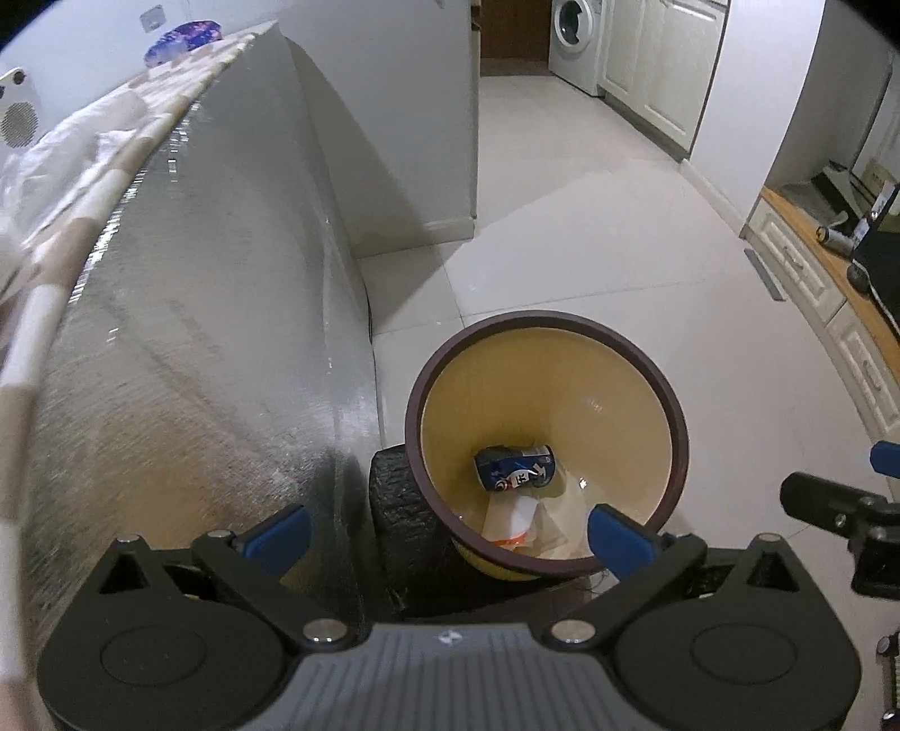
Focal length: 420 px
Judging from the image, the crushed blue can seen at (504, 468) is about one hundred two millimetres long.
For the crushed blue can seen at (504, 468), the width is fifty-two millimetres.
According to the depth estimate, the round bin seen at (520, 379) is four hundred fifty-eight millimetres from the camera.
